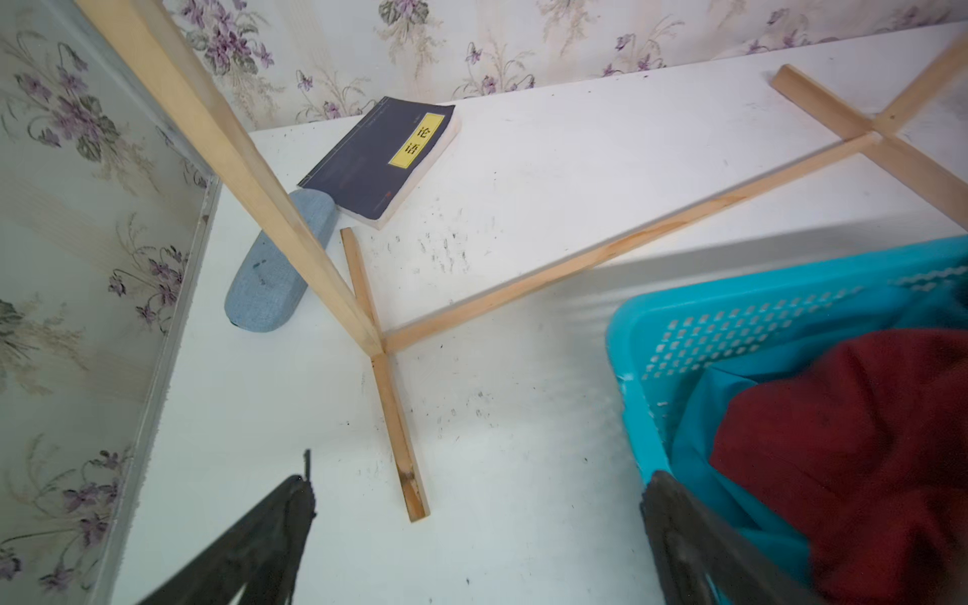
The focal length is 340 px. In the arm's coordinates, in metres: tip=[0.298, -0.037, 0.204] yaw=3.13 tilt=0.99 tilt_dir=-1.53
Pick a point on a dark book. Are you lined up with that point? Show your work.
Dark book: pixel (382, 157)
Where the gripper would land if lowered straight down: (498, 500)
Gap right in the image ~ -0.133 m
Gap up in the image ~ 0.353 m
Image right, in the arm's axes = (cos(yaw), sin(yaw)) = (cos(3.13), sin(3.13)) = (-1.000, 0.012)
Image up, in the arm's axes = (-sin(yaw), cos(yaw)) = (-0.012, -1.000)
Move = gap right * image right + gap up * image up = -0.133 * (-1.000, 0.012) + 0.353 * (-0.012, -1.000) = (0.129, -0.355) m
Goal = tip + move = (0.298, -0.037) + (0.129, -0.355) = (0.427, -0.392) m
Distance to move = sqrt(0.129**2 + (-0.355)**2) = 0.378 m
Lined up (within 0.02 m)? 0.378 >= 0.02, so no
